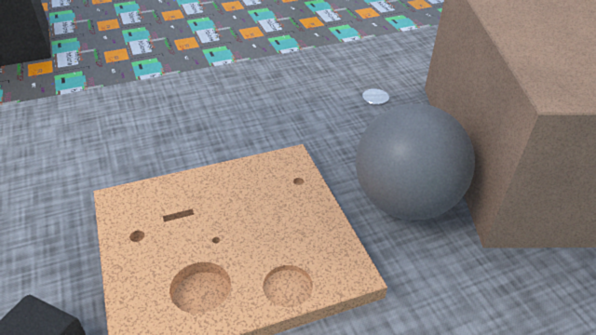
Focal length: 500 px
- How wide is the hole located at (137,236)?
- approx. 0.8 cm
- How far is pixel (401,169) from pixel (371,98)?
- approx. 14.4 cm
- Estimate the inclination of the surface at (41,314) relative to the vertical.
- approx. 90°
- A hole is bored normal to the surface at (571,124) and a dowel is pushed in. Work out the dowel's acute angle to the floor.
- approx. 0°
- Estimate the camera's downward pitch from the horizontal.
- approx. 42°
